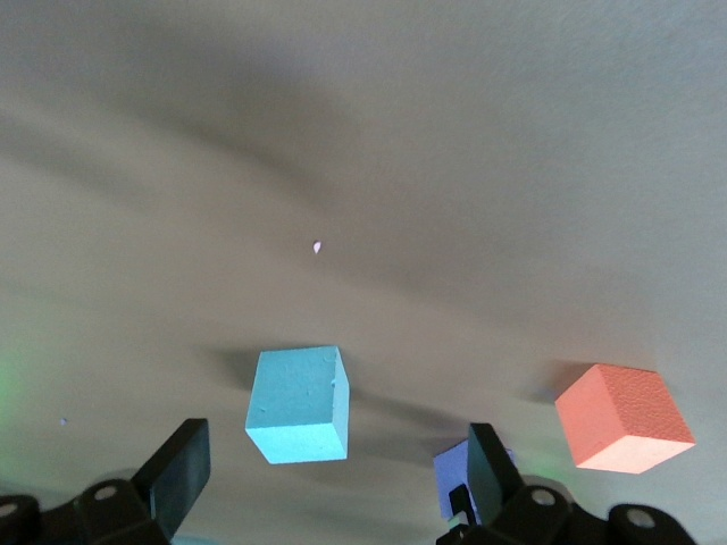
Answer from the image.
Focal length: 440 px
how about the light blue block at (x=299, y=404), is it farther than 140mm from the camera
True or false?
true
What's the 3D distance the spot at (x=691, y=501) to the light blue block at (x=299, y=404) in millimeters? Use a full sentence.
Measured in 3D, the distance from the spot at (x=691, y=501) to the light blue block at (x=299, y=404) is 589mm.
Length of the straight line joining the spot at (x=131, y=351) and the spot at (x=423, y=168) in millimeters? Use a full sentence.
The spot at (x=423, y=168) lies at a distance from the spot at (x=131, y=351) of about 256mm.
